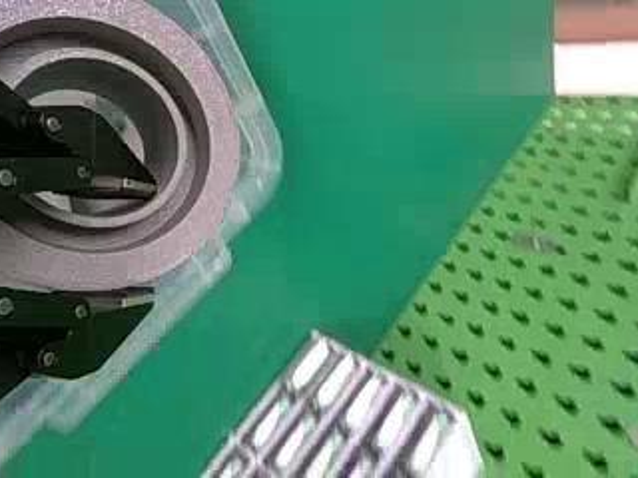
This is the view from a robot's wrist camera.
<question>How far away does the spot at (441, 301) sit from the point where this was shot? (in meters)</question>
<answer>Approx. 0.718 m</answer>
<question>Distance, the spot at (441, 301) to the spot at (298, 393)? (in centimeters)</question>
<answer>Approx. 31.8 cm</answer>
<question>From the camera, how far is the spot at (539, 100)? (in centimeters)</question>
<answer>Approx. 93.5 cm</answer>
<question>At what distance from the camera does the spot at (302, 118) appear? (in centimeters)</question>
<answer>Approx. 48.1 cm</answer>
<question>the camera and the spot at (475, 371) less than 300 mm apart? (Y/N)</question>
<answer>N</answer>
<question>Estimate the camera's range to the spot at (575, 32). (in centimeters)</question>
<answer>Approx. 142.5 cm</answer>
